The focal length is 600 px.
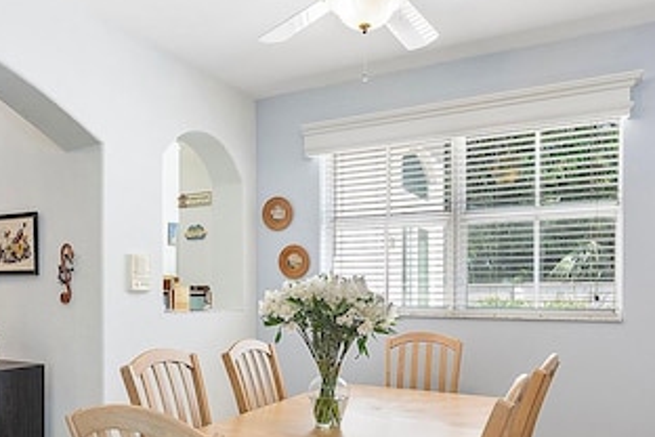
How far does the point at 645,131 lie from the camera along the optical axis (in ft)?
11.2

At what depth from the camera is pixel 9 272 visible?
3348 millimetres

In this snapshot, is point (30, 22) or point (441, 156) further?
point (441, 156)

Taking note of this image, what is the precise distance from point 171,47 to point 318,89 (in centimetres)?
110

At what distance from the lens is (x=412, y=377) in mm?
3348

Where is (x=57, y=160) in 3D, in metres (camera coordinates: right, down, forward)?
(-1.51, -0.31, 3.27)

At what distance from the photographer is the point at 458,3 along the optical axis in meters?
3.20

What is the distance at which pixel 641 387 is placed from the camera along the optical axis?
3224 mm

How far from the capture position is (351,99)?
4168mm

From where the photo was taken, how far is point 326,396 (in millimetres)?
2219

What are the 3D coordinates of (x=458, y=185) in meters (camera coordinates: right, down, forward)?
(0.79, -0.17, 3.81)

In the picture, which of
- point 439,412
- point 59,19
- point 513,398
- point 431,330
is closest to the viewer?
point 513,398

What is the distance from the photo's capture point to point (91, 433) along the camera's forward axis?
1.25 metres

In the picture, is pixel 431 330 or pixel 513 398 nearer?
pixel 513 398

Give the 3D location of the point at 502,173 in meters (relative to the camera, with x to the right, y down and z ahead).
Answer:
(1.02, -0.24, 3.71)

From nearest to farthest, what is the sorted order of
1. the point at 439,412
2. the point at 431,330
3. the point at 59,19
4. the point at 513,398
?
the point at 513,398 → the point at 439,412 → the point at 59,19 → the point at 431,330

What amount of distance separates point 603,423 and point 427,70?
90.9 inches

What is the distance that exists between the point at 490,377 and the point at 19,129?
123 inches

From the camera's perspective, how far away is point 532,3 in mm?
3228

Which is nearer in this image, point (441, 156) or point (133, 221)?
point (133, 221)

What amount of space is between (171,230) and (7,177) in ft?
6.69

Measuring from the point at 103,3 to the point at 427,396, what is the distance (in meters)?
2.53

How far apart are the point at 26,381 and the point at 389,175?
2530 mm
